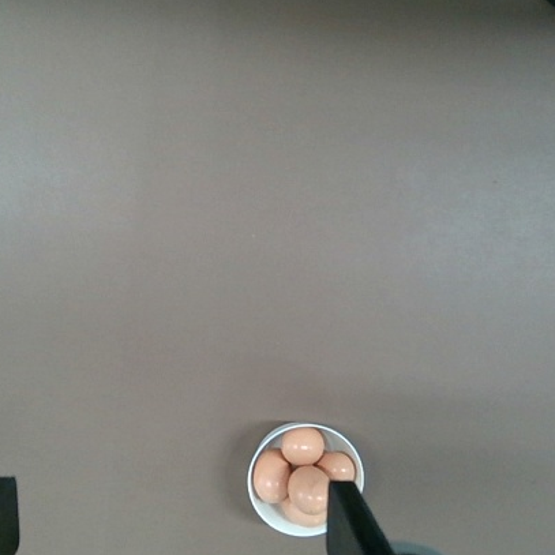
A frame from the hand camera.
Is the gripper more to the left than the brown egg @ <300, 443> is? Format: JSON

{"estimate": true}

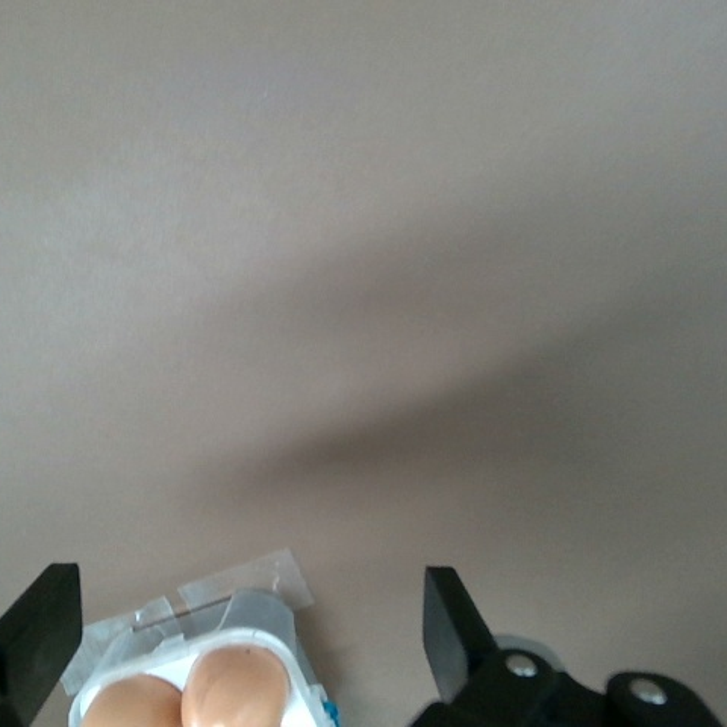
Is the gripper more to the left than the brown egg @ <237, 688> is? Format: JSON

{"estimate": false}

